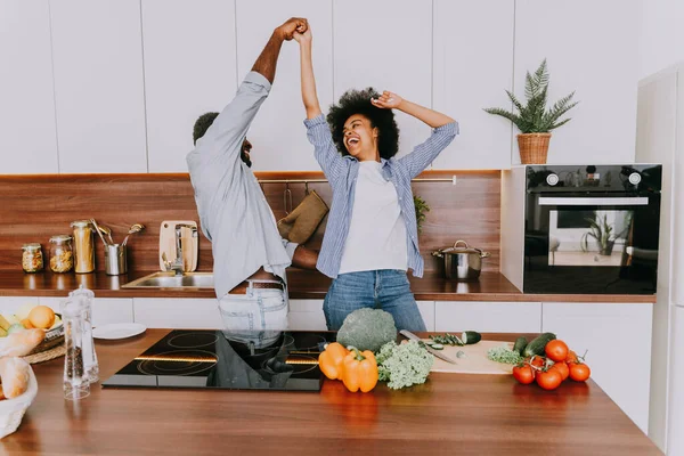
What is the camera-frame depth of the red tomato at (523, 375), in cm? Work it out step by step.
Edges: (511, 373), (535, 373)
Physical span across the view ~ 5.6 cm
Span in pixels = 535 - 511 = 24 px
Focal length ~ 530 px
Distance from the camera = focal length * physical span / span in pixels = 530 * 5.6 / 24 = 123.7 cm
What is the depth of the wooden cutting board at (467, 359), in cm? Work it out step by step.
Edges: (433, 362), (512, 364)
Physical span across the view ~ 21.0 cm
Span in pixels = sqrt((512 - 433)**2 + (364 - 362)**2) = 79 px
Distance from the camera = focal length * physical span / span in pixels = 530 * 21.0 / 79 = 140.9 cm
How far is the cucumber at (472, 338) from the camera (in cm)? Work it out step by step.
Edges: (460, 337), (481, 337)
Physical span across the view ~ 6.1 cm
Span in pixels = 481 - 460 = 21 px
Distance from the camera = focal length * physical span / span in pixels = 530 * 6.1 / 21 = 154.0 cm
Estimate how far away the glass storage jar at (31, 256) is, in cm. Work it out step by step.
Edges: (32, 242), (32, 273)
Physical span across the view ~ 18.5 cm
Span in pixels = 273 - 242 = 31 px
Distance from the camera = focal length * physical span / span in pixels = 530 * 18.5 / 31 = 316.3 cm
